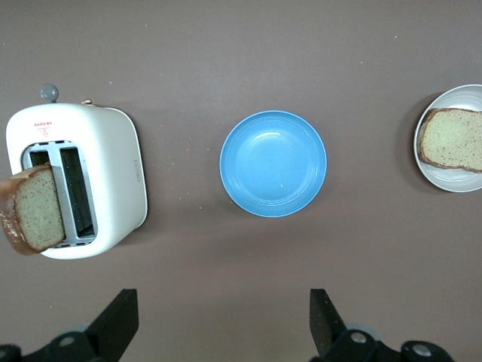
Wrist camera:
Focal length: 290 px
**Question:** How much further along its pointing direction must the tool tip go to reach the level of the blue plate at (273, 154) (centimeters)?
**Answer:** 40 cm along the approach axis.

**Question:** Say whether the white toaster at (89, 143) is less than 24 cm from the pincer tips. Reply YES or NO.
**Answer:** NO

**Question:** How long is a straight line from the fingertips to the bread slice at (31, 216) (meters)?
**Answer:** Around 0.32 m to the bread slice at (31, 216).

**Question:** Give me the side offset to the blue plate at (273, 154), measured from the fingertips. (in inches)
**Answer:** 3 in to the right, approximately.

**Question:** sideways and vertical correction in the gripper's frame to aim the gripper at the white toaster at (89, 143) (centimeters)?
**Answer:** Shift 20 cm to the left and 10 cm up.

